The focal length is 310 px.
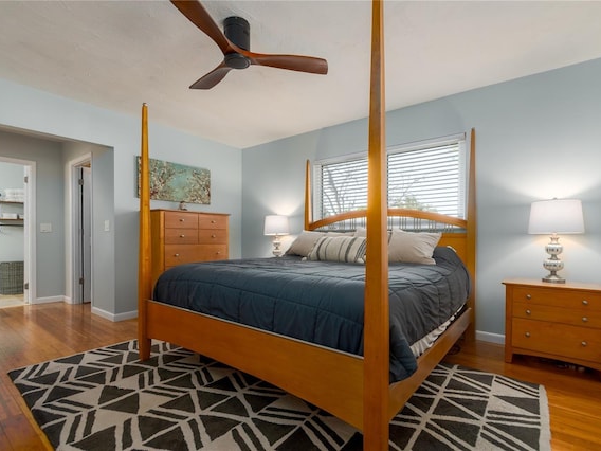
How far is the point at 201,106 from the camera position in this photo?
3433 mm

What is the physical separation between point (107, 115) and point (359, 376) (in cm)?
388

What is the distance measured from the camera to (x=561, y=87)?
2.49m

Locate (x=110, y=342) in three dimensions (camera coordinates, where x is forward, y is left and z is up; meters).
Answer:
(2.88, 1.74, -1.07)

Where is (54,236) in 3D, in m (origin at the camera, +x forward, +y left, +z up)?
(4.68, 3.64, -0.16)

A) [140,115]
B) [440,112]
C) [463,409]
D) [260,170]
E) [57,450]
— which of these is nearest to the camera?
[57,450]

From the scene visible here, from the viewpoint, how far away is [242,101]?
326cm

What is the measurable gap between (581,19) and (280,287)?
8.45 ft

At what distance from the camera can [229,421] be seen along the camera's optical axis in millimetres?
1592

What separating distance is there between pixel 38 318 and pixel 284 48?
406 cm

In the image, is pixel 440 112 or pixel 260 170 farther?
pixel 260 170

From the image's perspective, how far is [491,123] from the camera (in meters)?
2.82

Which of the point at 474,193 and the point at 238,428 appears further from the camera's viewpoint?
the point at 474,193

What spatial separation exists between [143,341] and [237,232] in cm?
275

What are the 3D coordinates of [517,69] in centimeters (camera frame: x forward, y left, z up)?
(254, -185, 133)

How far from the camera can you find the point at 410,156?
11.1 ft

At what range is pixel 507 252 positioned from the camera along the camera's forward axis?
2708 mm

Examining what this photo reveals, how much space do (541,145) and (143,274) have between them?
11.3 ft

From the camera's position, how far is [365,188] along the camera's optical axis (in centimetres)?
374

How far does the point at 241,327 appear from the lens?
1.72m

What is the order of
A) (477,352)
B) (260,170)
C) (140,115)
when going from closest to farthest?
(477,352), (140,115), (260,170)

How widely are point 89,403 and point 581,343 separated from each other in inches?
124

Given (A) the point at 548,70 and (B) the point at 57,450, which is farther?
(A) the point at 548,70
